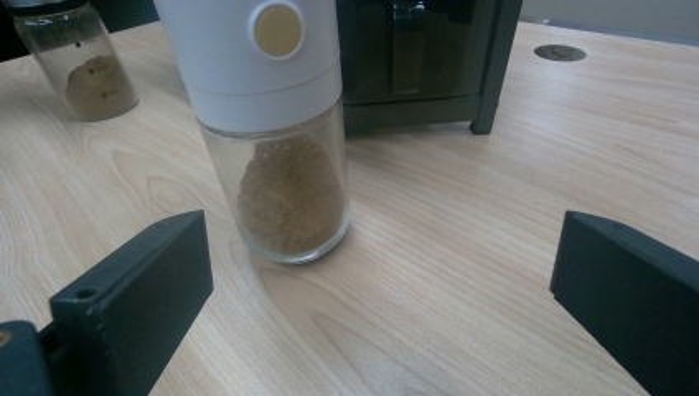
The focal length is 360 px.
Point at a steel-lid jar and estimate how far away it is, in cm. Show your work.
Pixel: (76, 63)
Edge pixels: (41, 69), (107, 36)
Size in pixels = √((107 − 41)² + (69 − 36)²) = 74 px
Actual size ≈ 6.1 cm
Depth = focal length × actual size ÷ size in pixels = 360 × 6.1 ÷ 74 = 29.7 cm
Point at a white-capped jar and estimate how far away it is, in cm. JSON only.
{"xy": [276, 124], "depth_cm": 13.4}
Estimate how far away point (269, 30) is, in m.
0.11
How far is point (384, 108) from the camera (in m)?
0.26
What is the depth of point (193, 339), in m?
0.16
